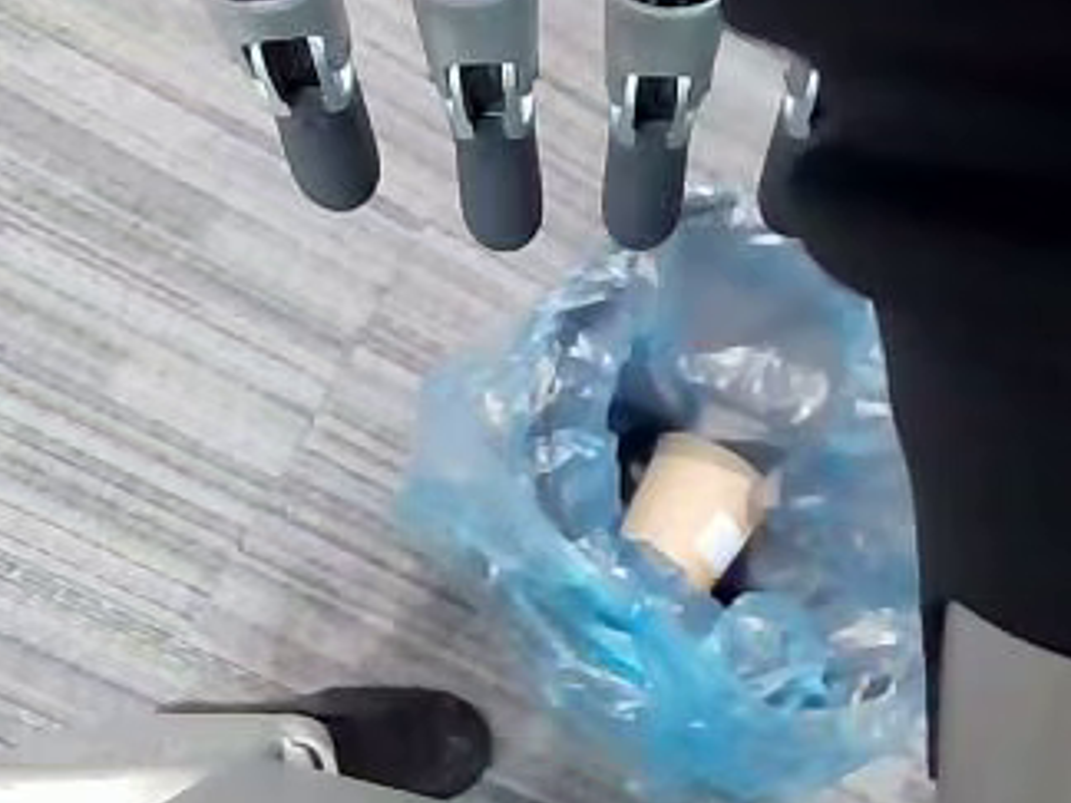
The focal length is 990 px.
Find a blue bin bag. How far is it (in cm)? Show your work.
Position in the image: (761, 695)
Edges: (550, 299), (874, 755)
Size in the image = √((874 - 550)² + (755 - 299)²) = 559 px
True size ≈ 21.0 cm
Depth = focal length · true size / size in the image = 990 · 21.0 / 559 = 37.2 cm
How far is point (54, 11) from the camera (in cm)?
60.1
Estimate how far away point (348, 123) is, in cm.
15.8
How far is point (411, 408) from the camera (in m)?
0.609
